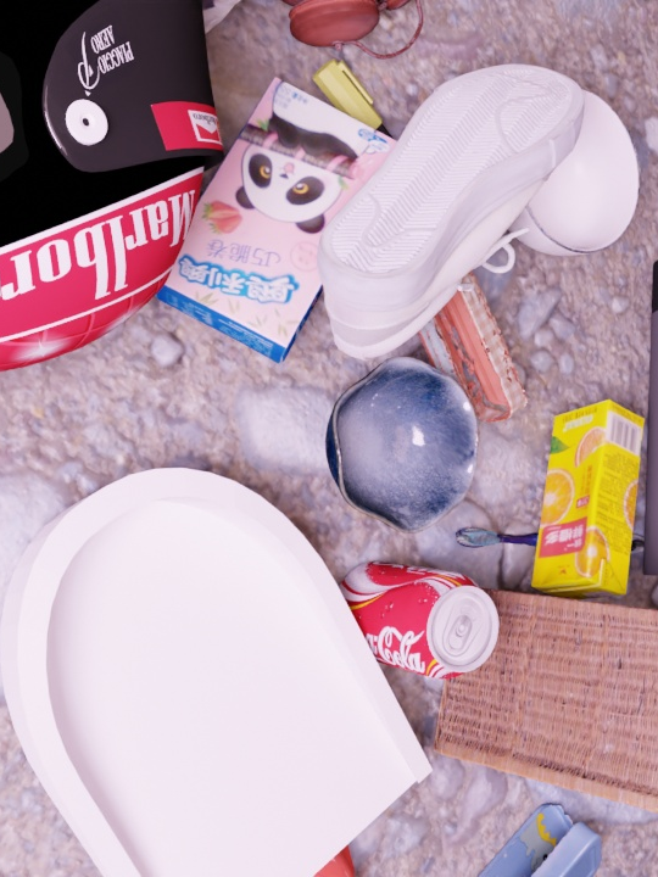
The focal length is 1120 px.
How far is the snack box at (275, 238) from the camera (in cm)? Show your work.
Edges: (329, 105), (218, 330)
True size across the view ≈ 15.0 cm
Apparent size = √((329 - 218)² + (330 - 105)²) = 251 px
Depth = focal length · true size / apparent size = 1120 · 15.0 / 251 = 66.9 cm
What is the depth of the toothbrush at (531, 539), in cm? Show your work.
Edges: (455, 537), (644, 540)
True size across the view ≈ 13.8 cm
Apparent size = √((644 - 455)² + (540 - 537)²) = 189 px
Depth = focal length · true size / apparent size = 1120 · 13.8 / 189 = 81.8 cm
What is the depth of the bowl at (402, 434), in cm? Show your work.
Edges: (402, 357), (402, 531)
True size across the view ≈ 11.1 cm
Apparent size = 531 - 357 = 174 px
Depth = focal length · true size / apparent size = 1120 · 11.1 / 174 = 71.4 cm
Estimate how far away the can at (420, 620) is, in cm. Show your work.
Edges: (344, 597), (499, 624)
True size across the view ≈ 9.8 cm
Apparent size = √((499 - 344)² + (624 - 597)²) = 157 px
Depth = focal length · true size / apparent size = 1120 · 9.8 / 157 = 69.9 cm
